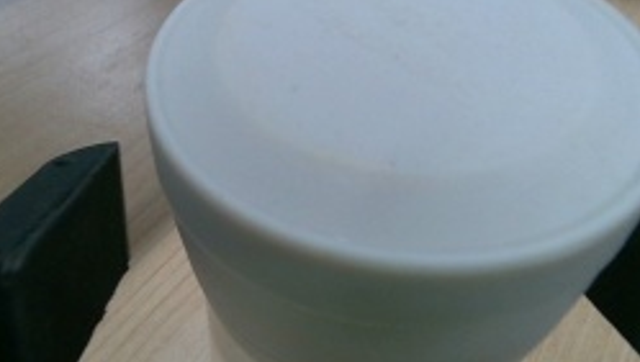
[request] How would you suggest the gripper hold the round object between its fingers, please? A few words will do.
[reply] Gently, by its opposite sides
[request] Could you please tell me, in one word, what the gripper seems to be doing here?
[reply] Grasping
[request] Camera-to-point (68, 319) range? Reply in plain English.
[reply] The range from the camera to point (68, 319) is 0.075 metres.
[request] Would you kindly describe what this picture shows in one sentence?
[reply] A white, round-topped container that narrows toward its base stands on a light wood-grain surface, with dark gripper fingers on either side of it.
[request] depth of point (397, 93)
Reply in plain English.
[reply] Point (397, 93) lies at roughly 0.082 metres from the camera.
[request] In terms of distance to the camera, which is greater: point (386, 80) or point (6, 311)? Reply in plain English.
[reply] Out of point (386, 80) and point (6, 311), the one further from the camera is point (386, 80).
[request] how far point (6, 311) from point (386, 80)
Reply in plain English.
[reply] Point (386, 80) lies at a distance from point (6, 311) of about 0.059 metres.
